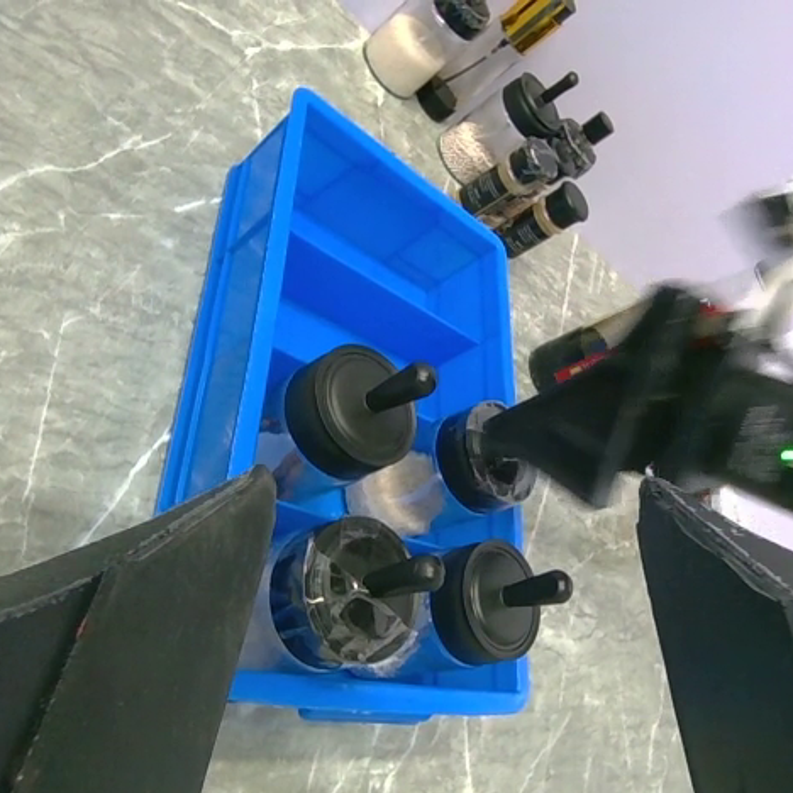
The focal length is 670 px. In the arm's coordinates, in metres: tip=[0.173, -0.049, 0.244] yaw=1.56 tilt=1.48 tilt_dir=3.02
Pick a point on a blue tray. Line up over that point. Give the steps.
Blue tray: at (421, 261)
Going straight down, the gripper lands at: (46, 635)
Error right in the image ~ 0.165 m
Error up in the image ~ 0.318 m
Image right, in the arm's axes = (cos(yaw), sin(yaw)) = (cos(1.56), sin(1.56)) = (0.011, 1.000)
Image up, in the arm's axes = (-sin(yaw), cos(yaw)) = (-1.000, 0.011)
Move = error right * image right + error up * image up = 0.165 * (0.011, 1.000) + 0.318 * (-1.000, 0.011) = (-0.316, 0.168) m
Target = tip + move = (0.173, -0.049) + (-0.316, 0.168) = (-0.143, 0.119) m
Length of the move = sqrt((-0.316)**2 + 0.168**2) = 0.358 m
Lined up before moving (within 0.02 m)? 0.358 >= 0.02, so no
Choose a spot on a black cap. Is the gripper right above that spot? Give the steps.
Black cap: at (485, 609)
Going straight down, the gripper lands at: (46, 635)
Error right in the image ~ 0.155 m
Error up in the image ~ 0.026 m
Image right, in the arm's axes = (cos(yaw), sin(yaw)) = (cos(1.56), sin(1.56)) = (0.011, 1.000)
Image up, in the arm's axes = (-sin(yaw), cos(yaw)) = (-1.000, 0.011)
Move = error right * image right + error up * image up = 0.155 * (0.011, 1.000) + 0.026 * (-1.000, 0.011) = (-0.024, 0.155) m
Target = tip + move = (0.173, -0.049) + (-0.024, 0.155) = (0.149, 0.106) m
Length of the move = sqrt((-0.024)**2 + 0.155**2) = 0.157 m
Lined up (within 0.02 m)? 0.157 >= 0.02, so no
